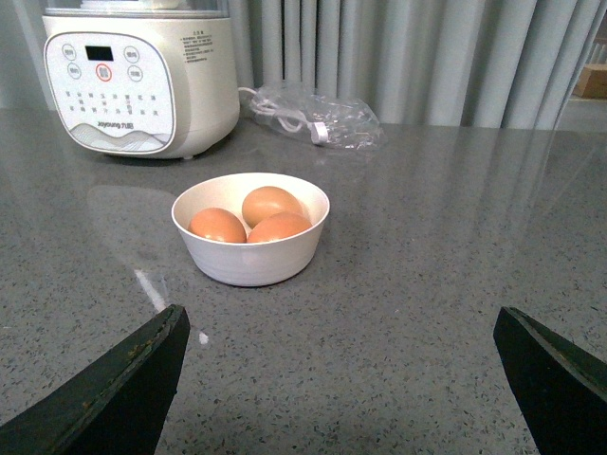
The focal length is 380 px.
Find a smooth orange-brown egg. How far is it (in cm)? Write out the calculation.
Pixel: (213, 223)
Endpoints: (192, 219), (244, 229)
Apparent size = sqrt((244 - 192)^2 + (229 - 219)^2) = 53 px
Physical size: about 3.9 cm
Depth = focal length * physical size / apparent size = 380 * 3.9 / 53 = 28.0 cm
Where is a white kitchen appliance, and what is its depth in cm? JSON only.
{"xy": [142, 71], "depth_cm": 40.4}
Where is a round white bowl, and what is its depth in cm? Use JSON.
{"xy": [239, 264], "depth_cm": 25.3}
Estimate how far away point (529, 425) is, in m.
0.09
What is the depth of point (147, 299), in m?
0.26
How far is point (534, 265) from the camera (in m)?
0.31
